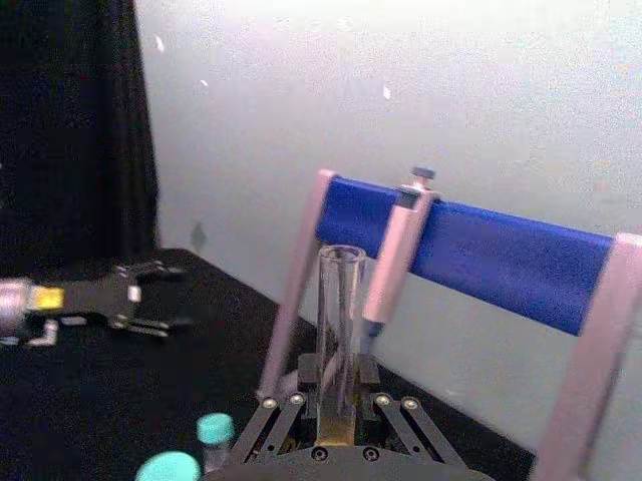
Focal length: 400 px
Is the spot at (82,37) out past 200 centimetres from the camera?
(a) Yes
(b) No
b
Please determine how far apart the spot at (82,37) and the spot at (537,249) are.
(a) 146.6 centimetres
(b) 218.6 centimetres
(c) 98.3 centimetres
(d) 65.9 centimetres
c
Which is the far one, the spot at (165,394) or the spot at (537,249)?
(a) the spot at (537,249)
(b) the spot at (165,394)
b
